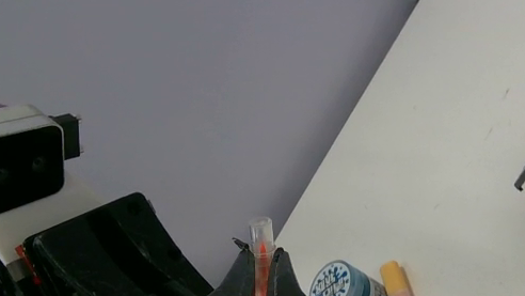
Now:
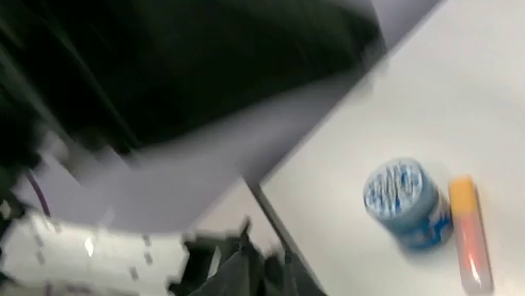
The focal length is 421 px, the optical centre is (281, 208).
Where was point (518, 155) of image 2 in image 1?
[428, 233]
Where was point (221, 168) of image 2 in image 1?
out of view
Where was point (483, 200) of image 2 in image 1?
[411, 278]
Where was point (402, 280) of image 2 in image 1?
out of view
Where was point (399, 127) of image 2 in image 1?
[336, 231]
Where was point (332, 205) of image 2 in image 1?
out of view
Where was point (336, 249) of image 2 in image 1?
out of view
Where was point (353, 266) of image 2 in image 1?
out of view
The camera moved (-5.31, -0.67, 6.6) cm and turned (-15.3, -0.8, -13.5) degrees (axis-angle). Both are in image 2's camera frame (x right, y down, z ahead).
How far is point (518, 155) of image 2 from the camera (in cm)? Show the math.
In image 1: (428, 233)
Lens distortion: small
Corrected for the turn = (428, 233) rotated by (15.3, 0.8, 13.5) degrees = (439, 156)
Disparity in x = 439 - 518 = -79 px
Pixels from centre = 439 - 281 = 158 px
Depth = (focal length × move right - pixels from centre × move ahead) / disparity = (421 × (-5.31) - 158 × 6.6) / (-79) = (-2235.51 - 1042.8) / (-79) = -3278.31 / (-79) = 41.5 cm
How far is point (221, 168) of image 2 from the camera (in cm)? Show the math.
In image 1: out of view, so can't triangulate
Depth ≈ 69.4 cm
